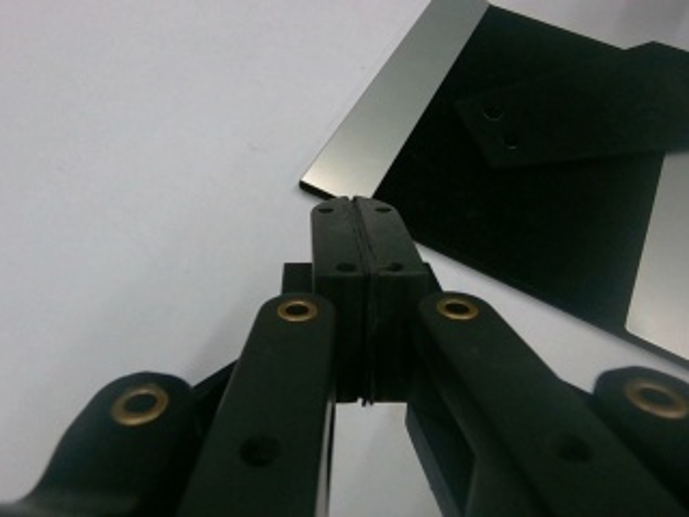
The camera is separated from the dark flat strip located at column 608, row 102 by two hundred twenty-eight millimetres.
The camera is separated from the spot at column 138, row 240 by one hundred seventy-four millimetres.
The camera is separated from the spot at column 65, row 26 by two hundred thirty-four millimetres.
